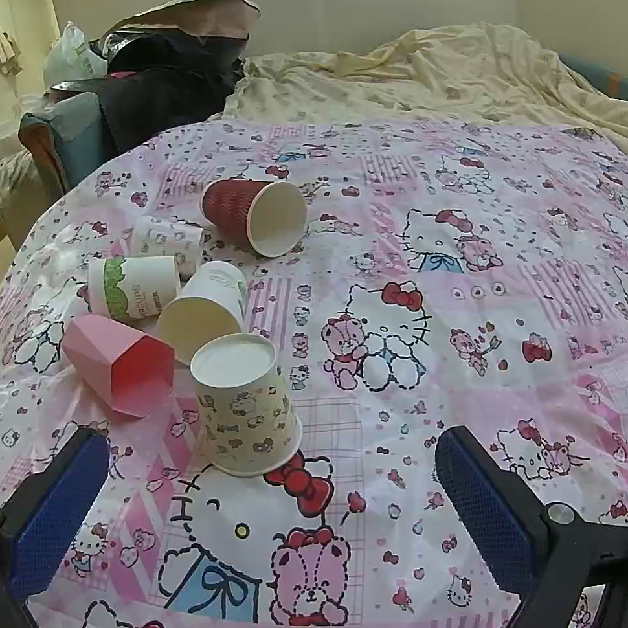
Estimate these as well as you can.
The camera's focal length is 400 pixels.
Facing the same way as the lens, would the small printed cup at (166, 240) be off to your left or right?
Left.
If the robot pushed the green-banded cup at (133, 285) sideways toward the red ribbed cup at (256, 211), would it push to the left or right, as seen by the camera?
Right.
If the photo were flipped horizontally, which side would the green-banded cup at (133, 285) be on, left or right?
Right.
In a camera coordinate system whose z axis points into the scene, would the cartoon-print paper cup at (246, 405) sit at a higher z than the small printed cup at (166, 240)?
No.
Is the pink faceted cup at (120, 363)'s pixel column index in the image lower than the red ribbed cup at (256, 211)'s?
Yes.
If the pink faceted cup at (120, 363) were picked up and set down right beside the small printed cup at (166, 240), would it have moved mostly toward the camera or away from the camera?
Away from the camera.
